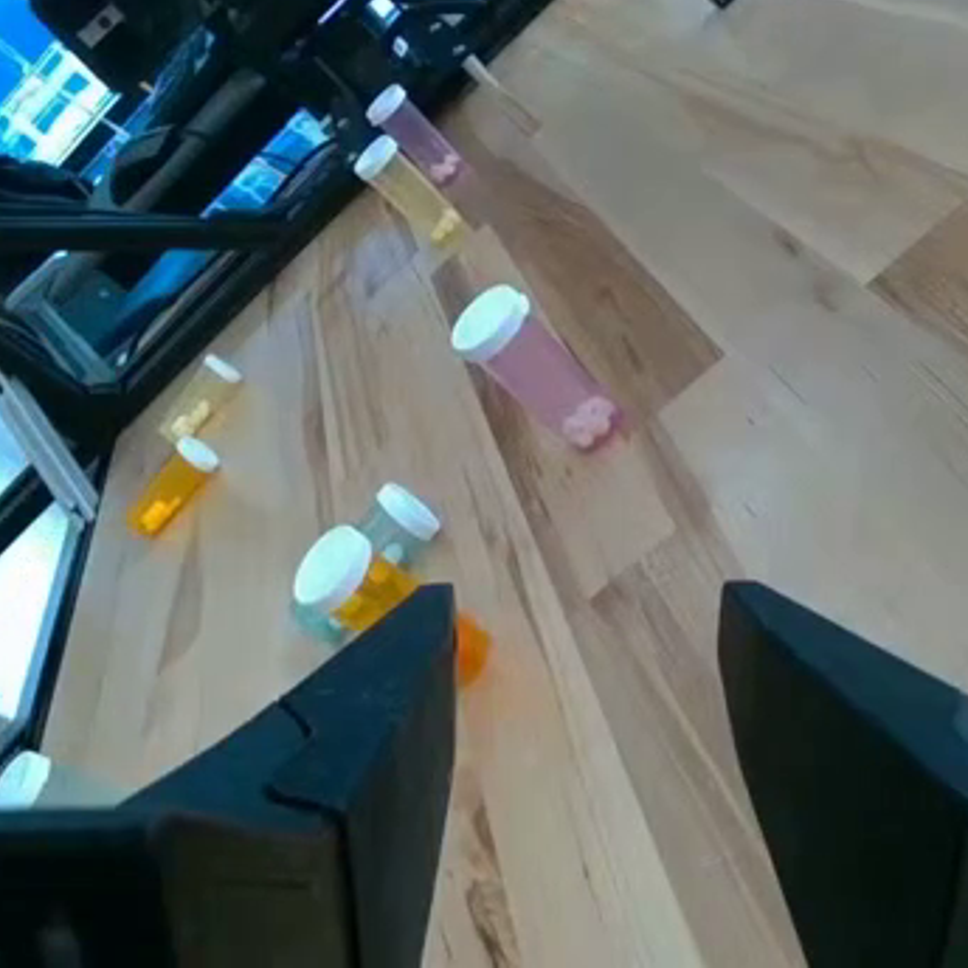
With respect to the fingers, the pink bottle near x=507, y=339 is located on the left.
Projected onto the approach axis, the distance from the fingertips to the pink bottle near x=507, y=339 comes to 184 millimetres.
